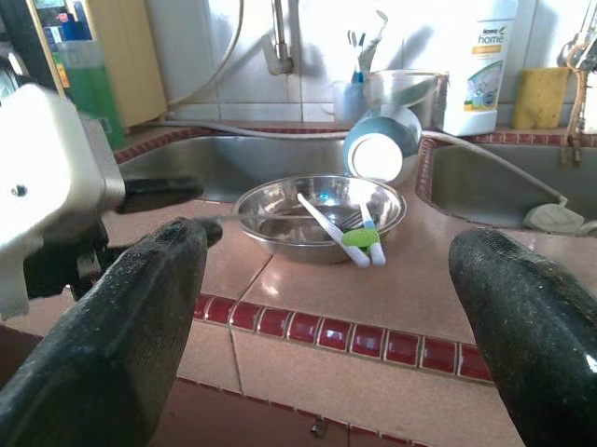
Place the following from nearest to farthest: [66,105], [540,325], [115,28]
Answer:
[540,325], [66,105], [115,28]

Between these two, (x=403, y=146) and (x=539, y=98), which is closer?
(x=403, y=146)

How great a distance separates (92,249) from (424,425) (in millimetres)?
208

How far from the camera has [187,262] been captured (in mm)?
84

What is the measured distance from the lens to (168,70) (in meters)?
0.802

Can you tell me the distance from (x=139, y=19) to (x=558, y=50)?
2.385 ft

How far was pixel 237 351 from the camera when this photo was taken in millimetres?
252

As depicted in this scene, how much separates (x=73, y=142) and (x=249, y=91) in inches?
26.72

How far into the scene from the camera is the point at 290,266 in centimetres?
28.7

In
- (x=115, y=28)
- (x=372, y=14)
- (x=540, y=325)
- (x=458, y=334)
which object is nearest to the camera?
(x=540, y=325)

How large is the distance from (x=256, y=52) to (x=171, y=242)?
726mm

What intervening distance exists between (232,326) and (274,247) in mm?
65

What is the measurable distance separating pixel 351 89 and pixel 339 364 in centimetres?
51.7

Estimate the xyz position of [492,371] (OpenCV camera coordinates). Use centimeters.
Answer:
(4.2, 3.3, 8.1)

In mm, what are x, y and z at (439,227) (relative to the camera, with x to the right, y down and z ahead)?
(122, 6, 327)

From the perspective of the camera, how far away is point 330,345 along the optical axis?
221 millimetres

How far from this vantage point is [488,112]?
568mm

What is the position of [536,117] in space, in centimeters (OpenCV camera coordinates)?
(37.4, -16.2, 59.1)

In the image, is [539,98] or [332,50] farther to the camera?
[332,50]

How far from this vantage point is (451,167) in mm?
598

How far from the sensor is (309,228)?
1.035 feet

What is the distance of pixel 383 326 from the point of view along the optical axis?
0.731 feet

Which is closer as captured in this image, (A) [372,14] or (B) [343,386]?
(B) [343,386]
